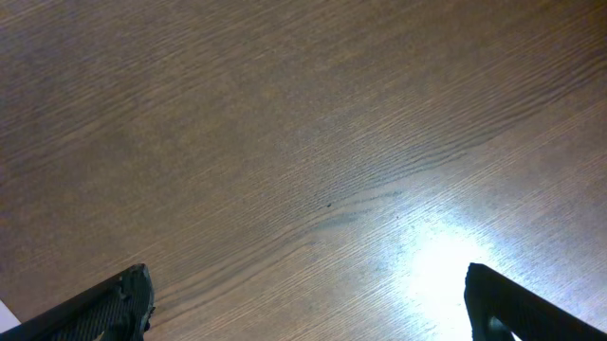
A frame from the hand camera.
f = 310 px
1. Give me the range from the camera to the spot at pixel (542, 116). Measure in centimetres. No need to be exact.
Around 31 centimetres.
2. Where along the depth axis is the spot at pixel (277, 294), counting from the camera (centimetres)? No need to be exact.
Around 28 centimetres.
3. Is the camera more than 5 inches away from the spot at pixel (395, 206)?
Yes.
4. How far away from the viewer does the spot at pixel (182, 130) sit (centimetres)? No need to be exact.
Around 26 centimetres.
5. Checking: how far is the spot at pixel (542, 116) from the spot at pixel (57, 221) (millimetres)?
Around 457 millimetres.
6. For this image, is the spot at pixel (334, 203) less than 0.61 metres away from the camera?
Yes.
